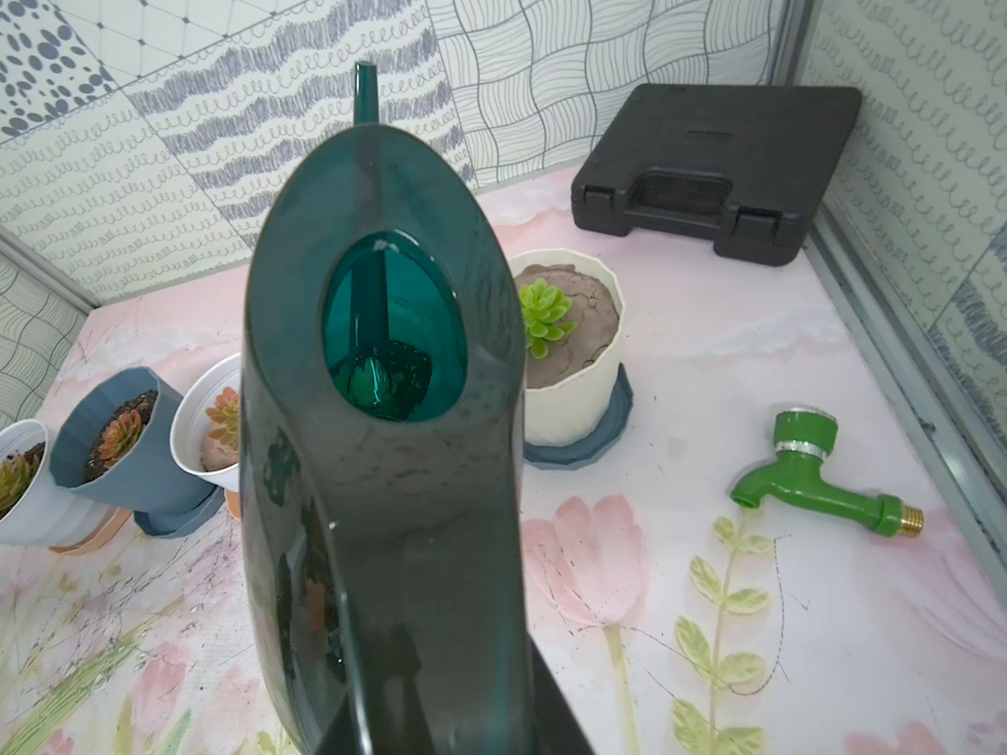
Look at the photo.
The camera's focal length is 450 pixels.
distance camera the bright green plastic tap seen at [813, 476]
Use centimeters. Approximately 33.4 centimeters.
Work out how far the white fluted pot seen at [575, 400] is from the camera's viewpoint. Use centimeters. Roughly 34.2 centimeters.
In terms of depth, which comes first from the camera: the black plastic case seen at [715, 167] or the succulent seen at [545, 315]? Going with the succulent.
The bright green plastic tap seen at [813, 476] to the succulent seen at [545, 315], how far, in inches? Approximately 8.9 inches.
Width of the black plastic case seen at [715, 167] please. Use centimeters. It's about 23.1 centimeters across.
